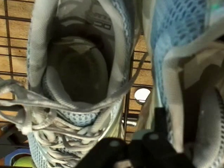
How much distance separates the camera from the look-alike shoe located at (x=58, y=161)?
Around 24.1 centimeters

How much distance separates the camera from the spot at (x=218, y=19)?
Around 11.4 centimeters

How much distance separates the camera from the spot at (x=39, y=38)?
Around 19.5 centimeters

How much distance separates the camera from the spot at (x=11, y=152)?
Around 67.0 centimeters

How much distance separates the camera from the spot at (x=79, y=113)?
Around 17.6 centimeters

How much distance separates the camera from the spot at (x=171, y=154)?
Around 10.0 centimeters

